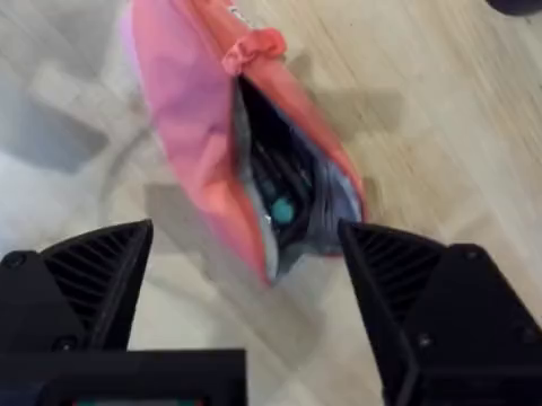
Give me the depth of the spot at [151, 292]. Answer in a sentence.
Looking through the camera, the spot at [151, 292] is about 34.8 cm away.
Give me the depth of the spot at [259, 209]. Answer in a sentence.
Looking through the camera, the spot at [259, 209] is about 26.2 cm away.
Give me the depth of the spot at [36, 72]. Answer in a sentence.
Looking through the camera, the spot at [36, 72] is about 29.3 cm away.
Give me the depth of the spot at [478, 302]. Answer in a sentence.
Looking through the camera, the spot at [478, 302] is about 12.6 cm away.
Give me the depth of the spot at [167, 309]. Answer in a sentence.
Looking through the camera, the spot at [167, 309] is about 35.4 cm away.
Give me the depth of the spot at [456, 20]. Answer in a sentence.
Looking through the camera, the spot at [456, 20] is about 32.5 cm away.
